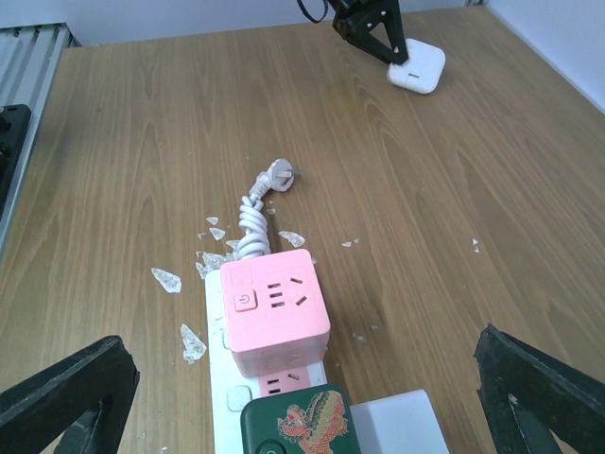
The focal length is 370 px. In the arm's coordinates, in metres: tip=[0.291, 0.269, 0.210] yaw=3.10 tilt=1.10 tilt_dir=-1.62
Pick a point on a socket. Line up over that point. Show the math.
Socket: pixel (276, 314)
Where the gripper would land: (299, 426)
Gap right in the picture ≈ -0.014 m
Gap up in the picture ≈ 0.059 m
Picture right, in the arm's axes = (cos(yaw), sin(yaw)) = (cos(3.10), sin(3.10)) = (-0.999, 0.042)
Picture up, in the arm's axes = (-sin(yaw), cos(yaw)) = (-0.042, -0.999)
Move = gap right × picture right + gap up × picture up = -0.014 × (-0.999, 0.042) + 0.059 × (-0.042, -0.999) = (0.012, -0.060) m
Target = tip + move = (0.291, 0.269) + (0.012, -0.060) = (0.303, 0.209) m
Length of the move = √(0.012² + (-0.060)²) = 0.061 m
Lined up before moving (within 0.02 m)? 0.061 ≥ 0.02, so no
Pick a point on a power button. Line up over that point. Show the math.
Power button: pixel (244, 300)
Where the gripper would land: (299, 426)
Gap right in the picture ≈ -0.034 m
Gap up in the picture ≈ 0.067 m
Picture right, in the arm's axes = (cos(yaw), sin(yaw)) = (cos(3.10), sin(3.10)) = (-0.999, 0.042)
Picture up, in the arm's axes = (-sin(yaw), cos(yaw)) = (-0.042, -0.999)
Move = gap right × picture right + gap up × picture up = -0.034 × (-0.999, 0.042) + 0.067 × (-0.042, -0.999) = (0.031, -0.068) m
Target = tip + move = (0.291, 0.269) + (0.031, -0.068) = (0.322, 0.201) m
Length of the move = √(0.031² + (-0.068)²) = 0.075 m
Lined up before moving (within 0.02 m)? 0.075 ≥ 0.02, so no
